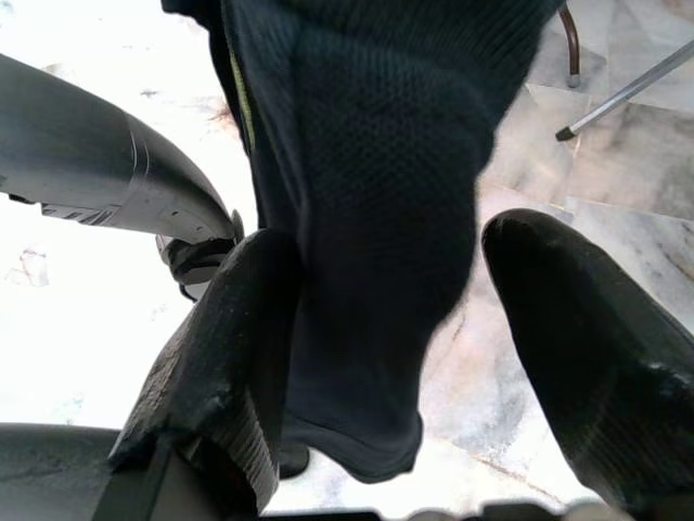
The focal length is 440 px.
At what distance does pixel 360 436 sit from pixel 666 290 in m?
0.955

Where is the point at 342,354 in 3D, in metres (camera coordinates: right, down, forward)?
(-0.001, 0.023, 0.099)

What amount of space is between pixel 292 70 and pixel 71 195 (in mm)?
313

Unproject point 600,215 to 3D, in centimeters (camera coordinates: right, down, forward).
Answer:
(53.3, -8.4, 91.0)

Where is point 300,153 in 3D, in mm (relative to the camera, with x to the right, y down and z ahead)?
(-7, -16, 67)

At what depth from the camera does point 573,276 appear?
0.230 ft

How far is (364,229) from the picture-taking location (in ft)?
0.228

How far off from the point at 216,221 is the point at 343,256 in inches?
15.58

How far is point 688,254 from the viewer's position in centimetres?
88.3

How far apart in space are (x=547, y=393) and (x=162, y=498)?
6.2cm

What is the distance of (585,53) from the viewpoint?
3.555 feet

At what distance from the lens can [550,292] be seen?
0.239 ft

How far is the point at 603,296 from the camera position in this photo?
0.065 metres

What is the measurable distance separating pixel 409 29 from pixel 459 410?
31.03 inches

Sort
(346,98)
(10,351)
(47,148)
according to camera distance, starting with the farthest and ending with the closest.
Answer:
(10,351)
(47,148)
(346,98)

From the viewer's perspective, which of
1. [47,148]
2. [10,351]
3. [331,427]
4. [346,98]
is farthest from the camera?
[10,351]

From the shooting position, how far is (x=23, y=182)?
0.914 feet

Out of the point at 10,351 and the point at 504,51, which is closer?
the point at 504,51

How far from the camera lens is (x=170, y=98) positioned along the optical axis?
1061 mm

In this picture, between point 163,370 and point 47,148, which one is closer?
point 163,370

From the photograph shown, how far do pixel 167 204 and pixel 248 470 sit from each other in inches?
13.96

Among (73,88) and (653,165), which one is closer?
(73,88)

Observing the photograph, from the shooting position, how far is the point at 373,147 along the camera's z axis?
62 millimetres
